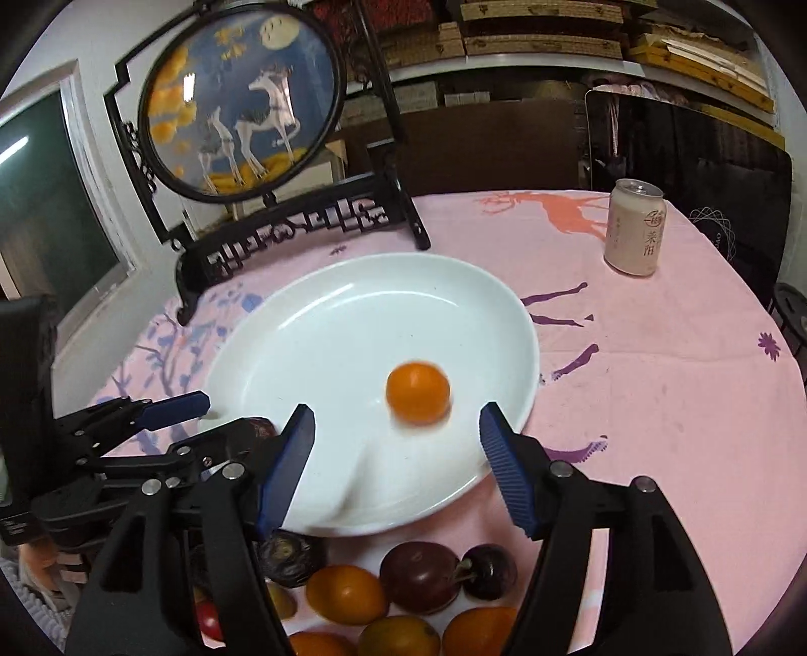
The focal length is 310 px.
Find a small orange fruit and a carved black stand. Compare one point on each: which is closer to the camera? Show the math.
Small orange fruit: pixel (417, 391), depth: about 17.3 cm
Carved black stand: pixel (303, 222), depth: about 41.7 cm
Compare the depths: 17.3 < 41.7
Closer to the camera: small orange fruit
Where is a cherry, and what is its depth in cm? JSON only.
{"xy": [490, 570], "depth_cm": 10.2}
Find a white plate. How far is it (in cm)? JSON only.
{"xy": [328, 343], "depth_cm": 26.9}
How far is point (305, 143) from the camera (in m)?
0.344
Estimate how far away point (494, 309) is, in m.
0.230
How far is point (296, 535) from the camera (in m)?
0.135
